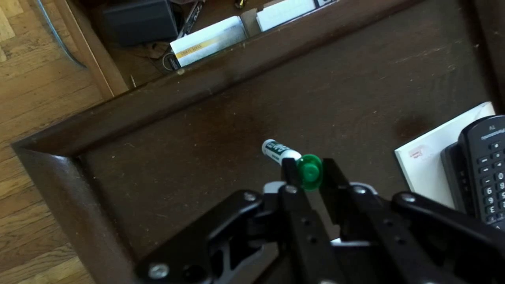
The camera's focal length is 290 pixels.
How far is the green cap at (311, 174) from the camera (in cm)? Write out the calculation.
Physical size: about 2.0 cm
Edges: (307, 154), (314, 189)
Apparent size = sqrt((314 - 307)^2 + (189 - 154)^2) = 36 px
Depth = focal length * physical size / apparent size = 290 * 2.0 / 36 = 16.1 cm
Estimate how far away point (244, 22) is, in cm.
37.4
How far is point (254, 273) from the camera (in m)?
0.323
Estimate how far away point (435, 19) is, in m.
0.315
